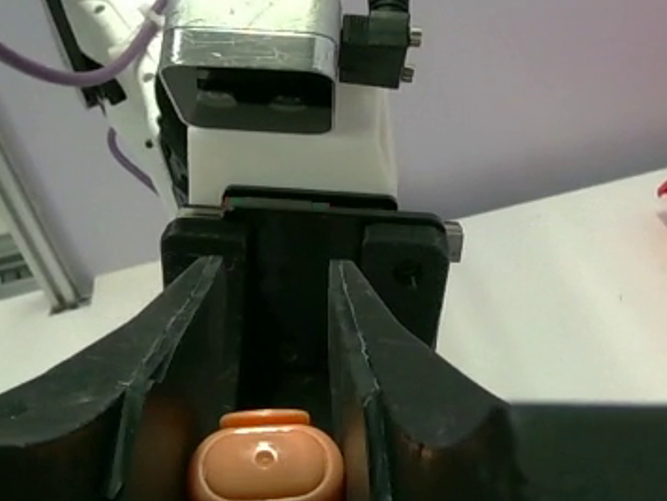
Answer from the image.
what is distance of pixel x=366, y=306 to the camera
Options: 11.4 cm | 7.3 cm
11.4 cm
How far is pixel x=368, y=261 from me, looking through this camera?
Options: 13.2 cm | 19.1 cm | 9.1 cm
19.1 cm
Can you tell how far the orange cap located at x=265, y=471 is from the camera?
Options: 16.8 cm | 46.3 cm | 10.1 cm | 27.9 cm
10.1 cm
